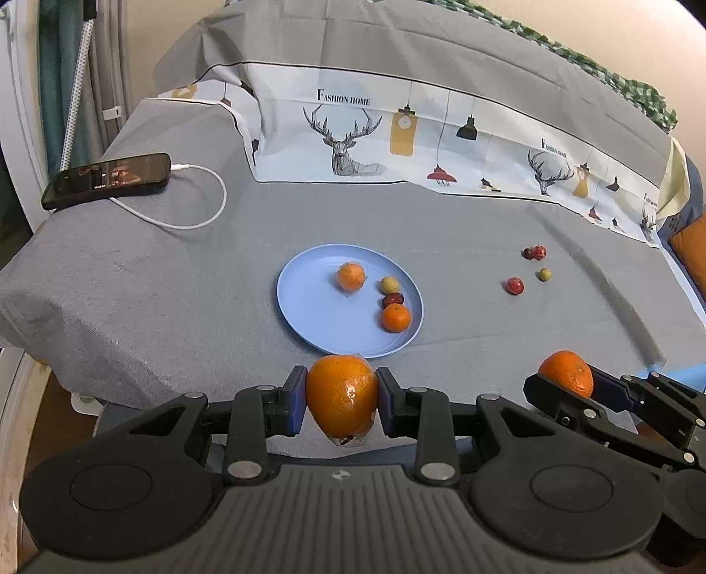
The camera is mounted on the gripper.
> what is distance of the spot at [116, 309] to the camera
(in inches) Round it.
About 9 inches.
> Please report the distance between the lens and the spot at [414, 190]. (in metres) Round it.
About 0.67 metres.
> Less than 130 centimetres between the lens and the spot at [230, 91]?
Yes.
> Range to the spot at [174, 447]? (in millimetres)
About 63 millimetres.
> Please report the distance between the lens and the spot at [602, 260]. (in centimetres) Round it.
About 65 centimetres.
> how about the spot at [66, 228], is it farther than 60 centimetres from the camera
No.
